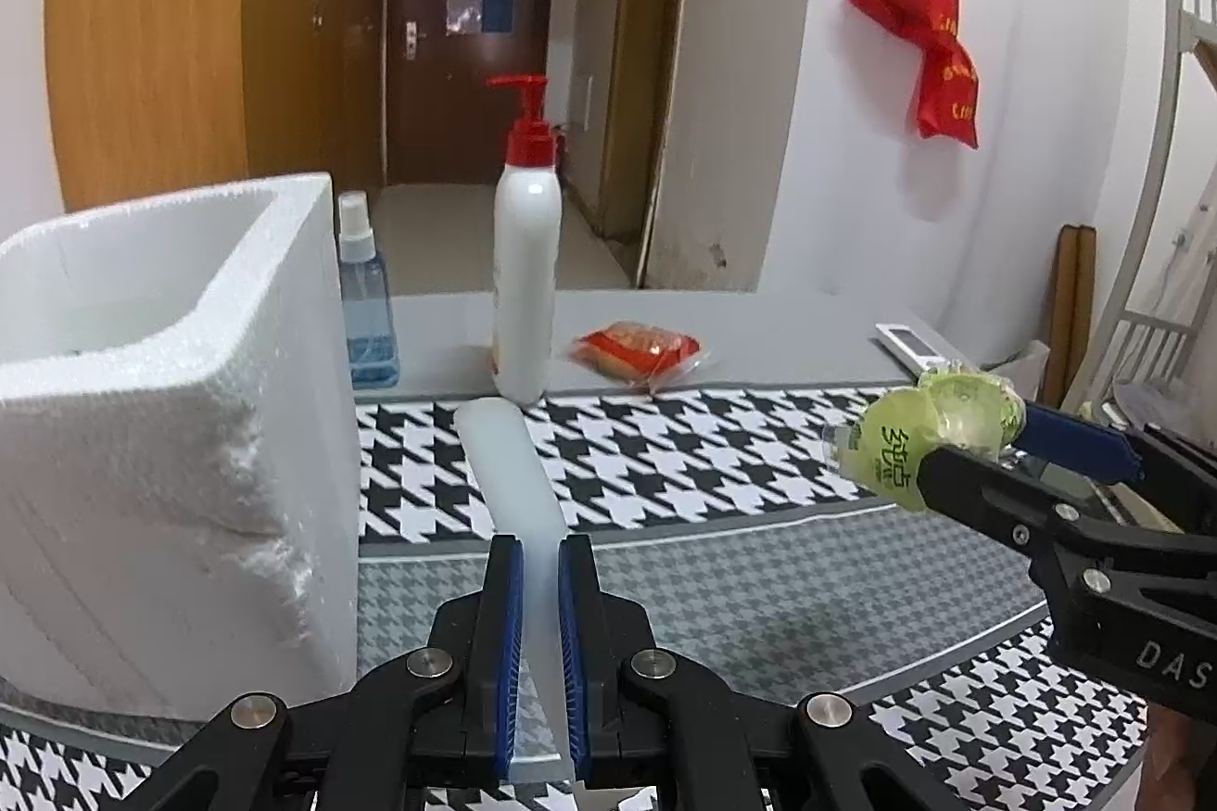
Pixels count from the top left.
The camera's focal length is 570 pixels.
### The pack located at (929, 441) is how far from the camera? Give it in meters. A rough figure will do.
0.13 meters

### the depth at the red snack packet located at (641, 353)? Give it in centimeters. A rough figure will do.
39 centimeters

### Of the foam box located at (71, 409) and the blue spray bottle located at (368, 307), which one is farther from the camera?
the blue spray bottle

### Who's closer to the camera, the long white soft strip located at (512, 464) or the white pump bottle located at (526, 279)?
the long white soft strip

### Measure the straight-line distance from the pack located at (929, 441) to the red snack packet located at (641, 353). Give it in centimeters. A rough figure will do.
26 centimeters

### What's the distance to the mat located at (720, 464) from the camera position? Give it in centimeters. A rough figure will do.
33 centimeters

